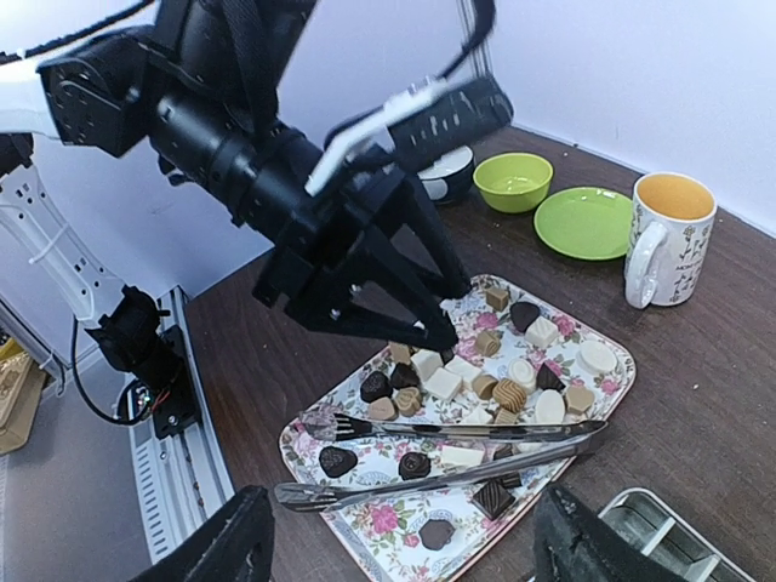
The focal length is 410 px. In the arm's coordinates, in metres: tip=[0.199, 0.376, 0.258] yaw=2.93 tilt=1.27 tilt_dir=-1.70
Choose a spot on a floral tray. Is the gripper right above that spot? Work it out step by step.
Floral tray: at (378, 532)
Going straight down, the gripper lands: below the image
Offset right in the image: about -0.081 m
Offset up in the image: about 0.058 m
Image right, in the arm's axes = (cos(yaw), sin(yaw)) = (cos(2.93), sin(2.93)) = (-0.978, 0.210)
Image up, in the arm's axes = (-sin(yaw), cos(yaw)) = (-0.210, -0.978)
Move = offset right * image right + offset up * image up = -0.081 * (-0.978, 0.210) + 0.058 * (-0.210, -0.978) = (0.067, -0.074) m
Goal = tip + move = (0.199, 0.376) + (0.067, -0.074) = (0.266, 0.302) m
Length of the move = sqrt(0.067^2 + (-0.074)^2) = 0.100 m
Lined up (within 0.02 m)? 0.100 >= 0.02, so no
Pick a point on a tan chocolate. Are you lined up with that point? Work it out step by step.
Tan chocolate: at (483, 384)
Going straight down, the gripper lands: below the image
Offset right in the image: about 0.022 m
Offset up in the image: about 0.177 m
Image right, in the arm's axes = (cos(yaw), sin(yaw)) = (cos(2.93), sin(2.93)) = (-0.978, 0.210)
Image up, in the arm's axes = (-sin(yaw), cos(yaw)) = (-0.210, -0.978)
Move = offset right * image right + offset up * image up = 0.022 * (-0.978, 0.210) + 0.177 * (-0.210, -0.978) = (-0.059, -0.168) m
Goal = tip + move = (0.199, 0.376) + (-0.059, -0.168) = (0.140, 0.208) m
Length of the move = sqrt((-0.059)^2 + (-0.168)^2) = 0.178 m
Lined up (within 0.02 m)? 0.178 >= 0.02, so no
